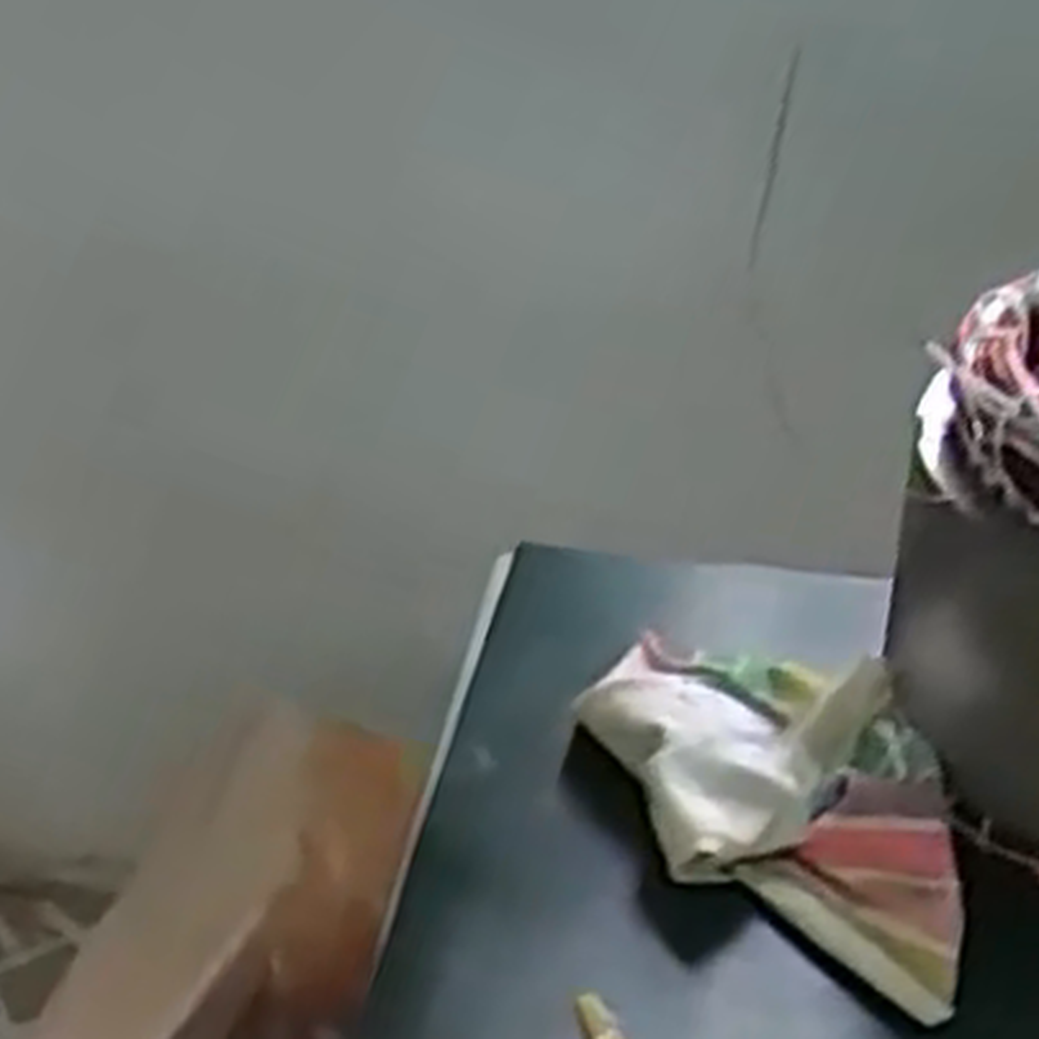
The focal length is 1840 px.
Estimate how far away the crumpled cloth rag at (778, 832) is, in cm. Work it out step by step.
Edges: (572, 703), (963, 931)
Real size ~ 15.0 cm
Size in pixels = sqrt((963 - 572)**2 + (931 - 703)**2) = 453 px
Depth = focal length * real size / size in pixels = 1840 * 15.0 / 453 = 60.9 cm
